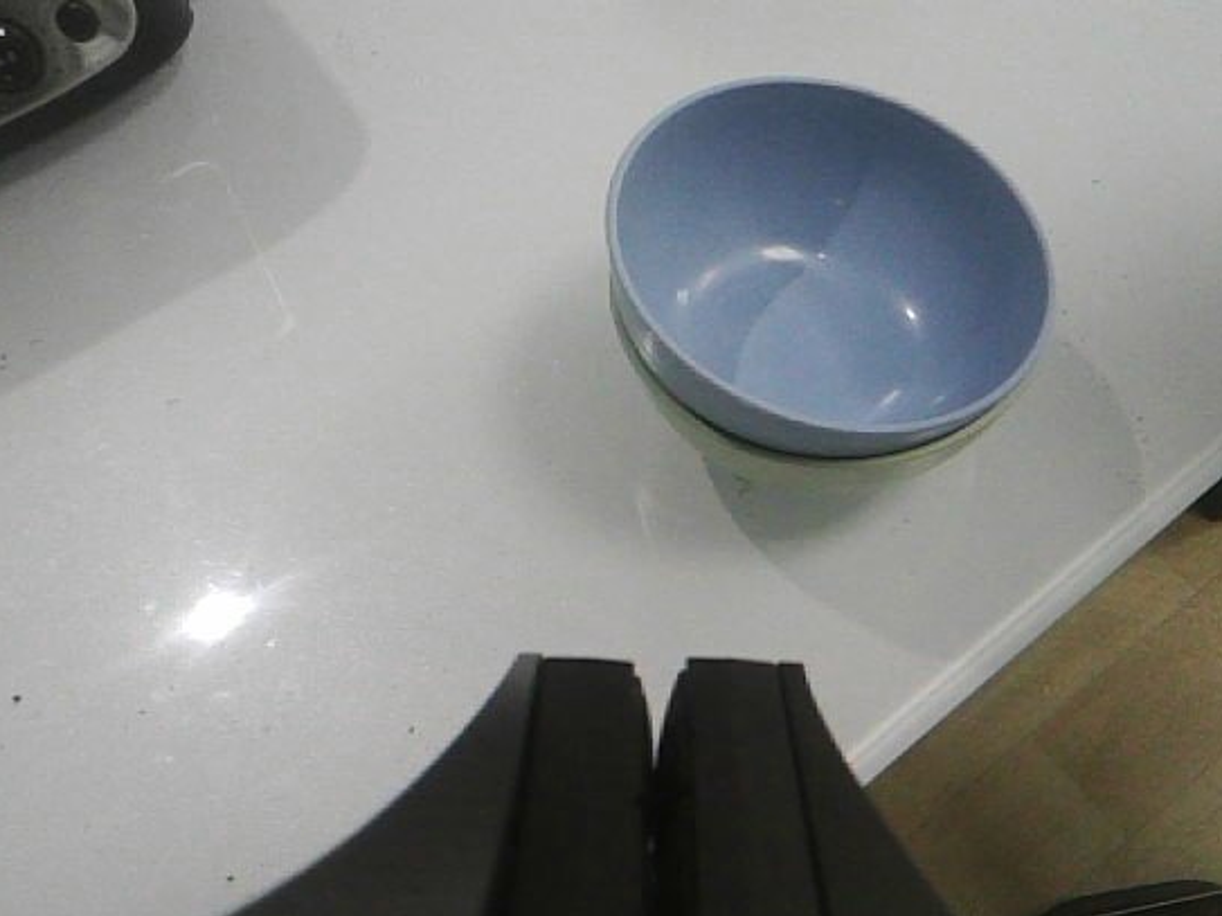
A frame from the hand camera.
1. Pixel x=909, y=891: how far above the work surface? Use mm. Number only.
240
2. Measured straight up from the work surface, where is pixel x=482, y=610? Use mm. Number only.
0
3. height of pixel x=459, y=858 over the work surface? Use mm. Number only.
245
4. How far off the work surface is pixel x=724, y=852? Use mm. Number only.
240
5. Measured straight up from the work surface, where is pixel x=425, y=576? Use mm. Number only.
0
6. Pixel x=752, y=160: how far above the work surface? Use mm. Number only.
52
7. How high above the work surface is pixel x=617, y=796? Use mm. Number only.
233
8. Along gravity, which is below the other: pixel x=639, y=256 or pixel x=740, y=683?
pixel x=639, y=256
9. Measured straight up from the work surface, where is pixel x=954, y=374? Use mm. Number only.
30
